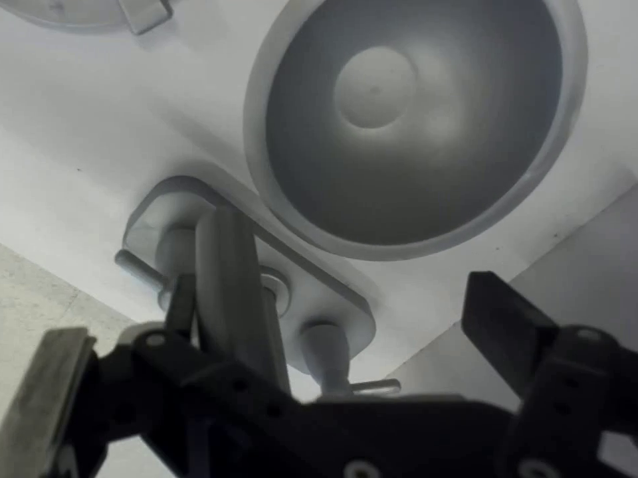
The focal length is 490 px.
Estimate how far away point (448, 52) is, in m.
0.231
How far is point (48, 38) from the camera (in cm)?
21.8
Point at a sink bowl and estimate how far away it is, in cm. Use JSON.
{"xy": [415, 95], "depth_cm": 24.2}
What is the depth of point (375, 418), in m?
0.091
